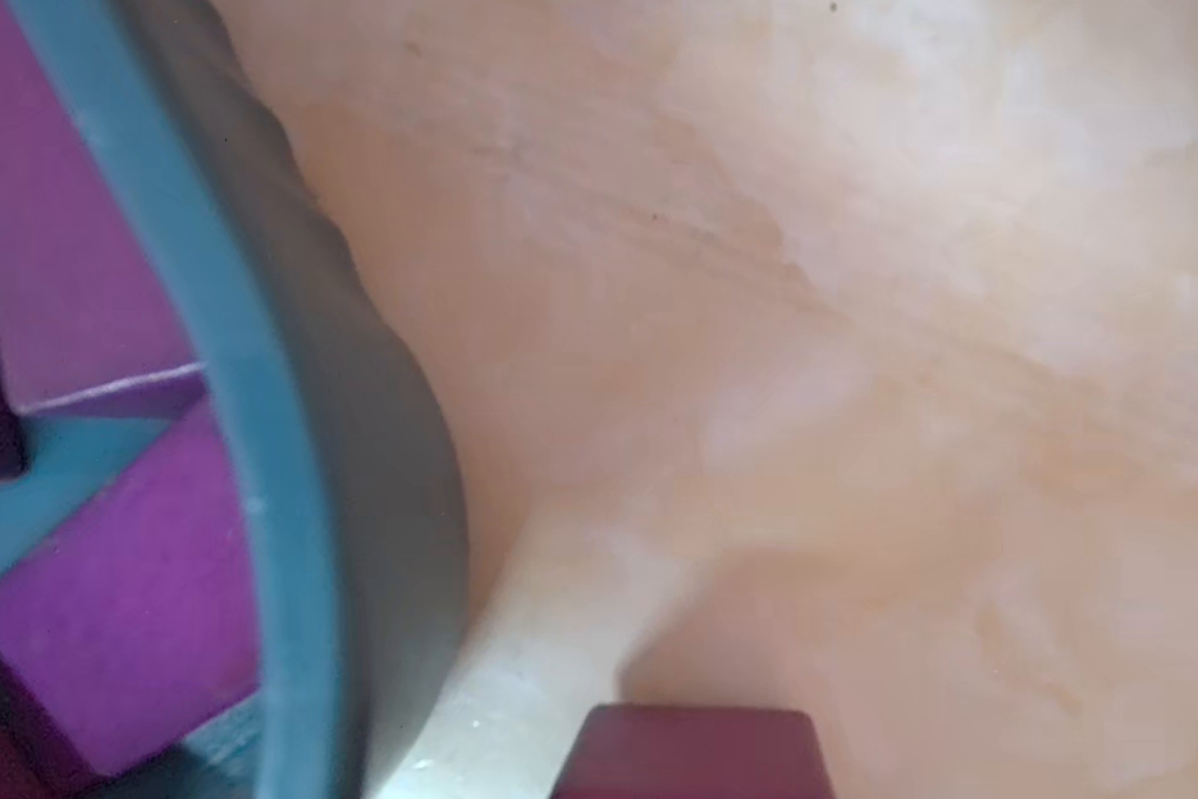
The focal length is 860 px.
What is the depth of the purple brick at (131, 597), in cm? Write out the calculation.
Physical span ~ 2.9 cm
Edge pixels: (77, 512), (208, 720)
Apparent span = sqrt((208 - 77)**2 + (720 - 512)**2) = 246 px
Distance from the camera = focal length * physical span / apparent span = 860 * 2.9 / 246 = 10.1 cm
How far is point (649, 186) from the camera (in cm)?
11.8
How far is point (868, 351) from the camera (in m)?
0.117
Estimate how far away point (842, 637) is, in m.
0.116
